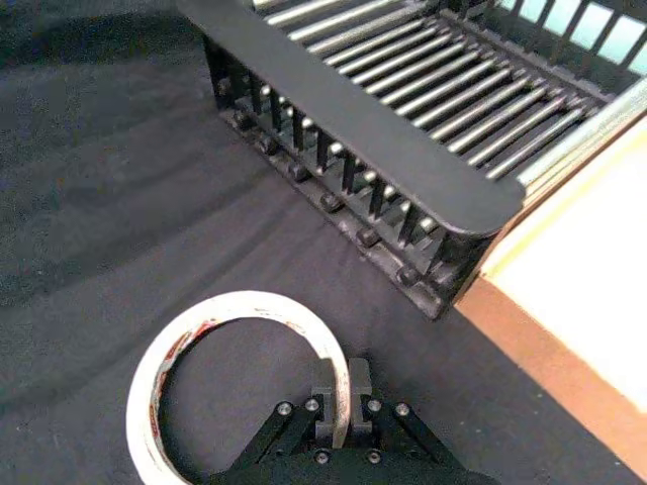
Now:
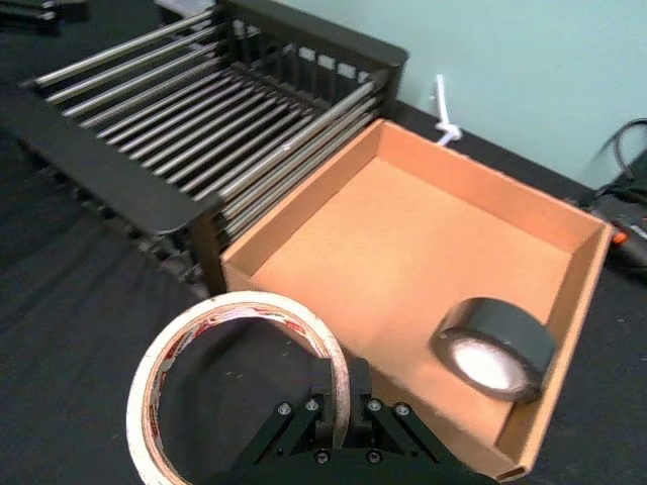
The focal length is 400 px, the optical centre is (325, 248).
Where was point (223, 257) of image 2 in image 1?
[484, 267]
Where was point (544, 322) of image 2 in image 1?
out of view
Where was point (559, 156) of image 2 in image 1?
out of view
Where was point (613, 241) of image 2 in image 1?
out of view
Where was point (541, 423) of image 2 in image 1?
out of view
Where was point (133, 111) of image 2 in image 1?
[325, 56]
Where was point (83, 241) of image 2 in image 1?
[271, 206]
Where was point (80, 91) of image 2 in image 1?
[286, 22]
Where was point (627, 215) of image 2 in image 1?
out of view
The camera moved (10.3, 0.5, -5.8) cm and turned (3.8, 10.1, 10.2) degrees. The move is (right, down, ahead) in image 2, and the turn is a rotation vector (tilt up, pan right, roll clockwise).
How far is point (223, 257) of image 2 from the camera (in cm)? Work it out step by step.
Match in image 1: (484, 267)
Lens distortion: small
Corrected for the turn = (484, 267) rotated by (-3.8, -10.1, -10.2) degrees = (411, 271)
Disparity in x = 411 − 223 = 188 px
Pixels from centre = 411 − 325 = 86 px
Depth = (focal length × move right − pixels from centre × move ahead) ÷ disparity = (400 × 10.3 − 86 × (-5.8)) ÷ 188 = (4120 − (-498.8)) ÷ 188 = 4618.8 ÷ 188 = 24.6 cm
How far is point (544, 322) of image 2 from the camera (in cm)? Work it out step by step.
Match in image 1: out of view, so can't triangulate
Estimated depth ≈ 27.8 cm
